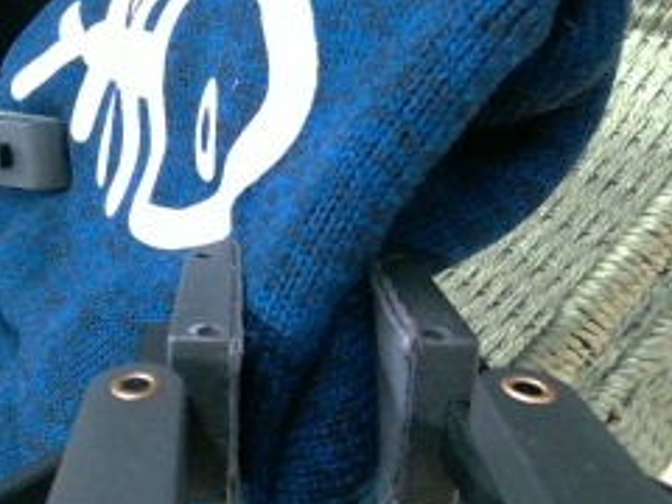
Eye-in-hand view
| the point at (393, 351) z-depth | 3 in |
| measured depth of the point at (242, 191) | 4 in |
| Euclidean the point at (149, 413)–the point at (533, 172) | 3 in |
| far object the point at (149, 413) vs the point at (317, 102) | the point at (317, 102) |
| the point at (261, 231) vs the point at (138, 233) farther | the point at (138, 233) |
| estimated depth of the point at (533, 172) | 4 in |
